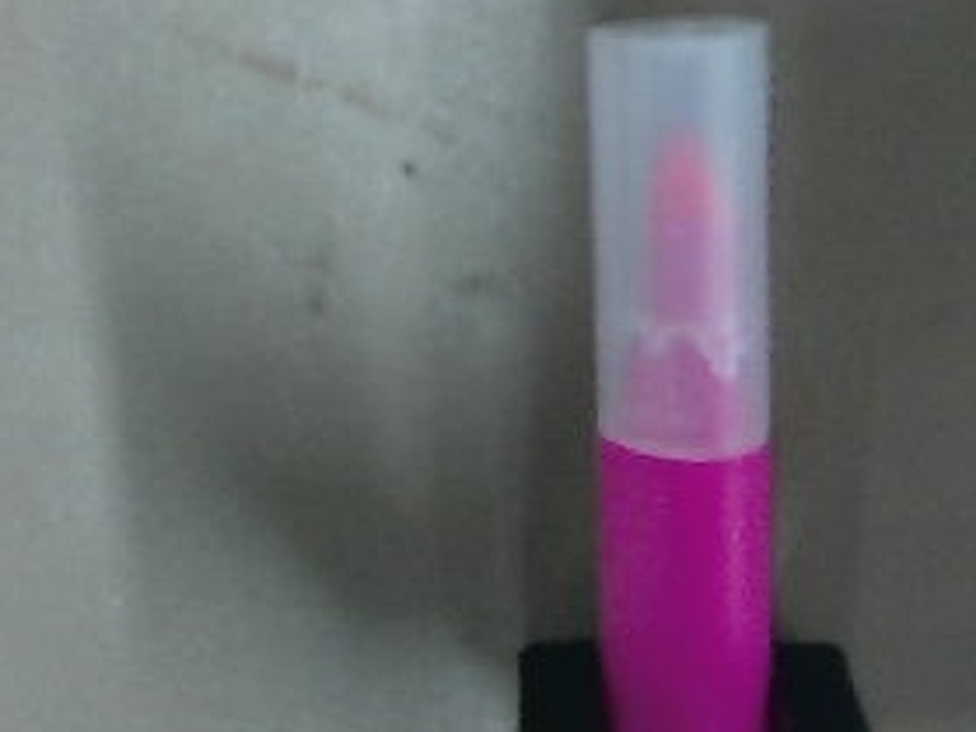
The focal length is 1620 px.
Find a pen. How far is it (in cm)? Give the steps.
Location: (680, 313)
Opposite edges: (600, 509), (768, 507)
Span in the image = √((768 − 600)² + (509 − 507)²) = 168 px
True span ≈ 1.4 cm
Distance from the camera = focal length × true span ÷ span in the image = 1620 × 1.4 ÷ 168 = 13.5 cm
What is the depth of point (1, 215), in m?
0.148
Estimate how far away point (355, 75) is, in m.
0.144
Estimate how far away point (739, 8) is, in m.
0.142
